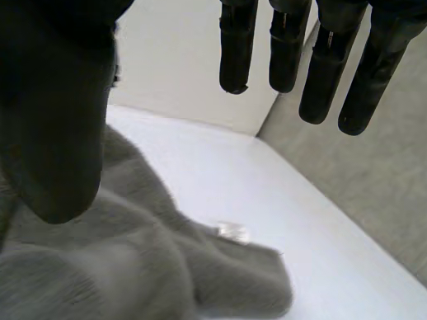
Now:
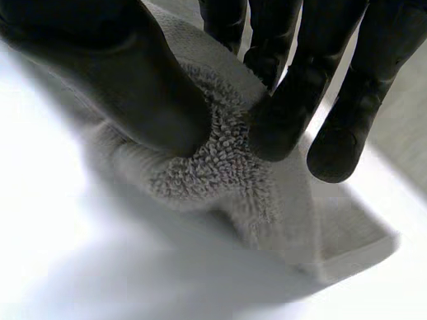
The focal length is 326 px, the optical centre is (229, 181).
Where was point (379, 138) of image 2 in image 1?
out of view
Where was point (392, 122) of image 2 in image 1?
out of view
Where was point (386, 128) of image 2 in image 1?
out of view
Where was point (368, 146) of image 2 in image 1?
out of view
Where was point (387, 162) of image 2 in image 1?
out of view
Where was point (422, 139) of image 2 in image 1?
out of view
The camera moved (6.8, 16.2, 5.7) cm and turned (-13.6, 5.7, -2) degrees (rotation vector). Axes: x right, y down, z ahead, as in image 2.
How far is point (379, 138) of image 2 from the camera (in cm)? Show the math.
In image 1: out of view, so can't triangulate
Depth by eye ~ 61.2 cm
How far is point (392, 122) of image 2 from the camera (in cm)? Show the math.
In image 1: out of view, so can't triangulate
Depth by eye ~ 59.4 cm
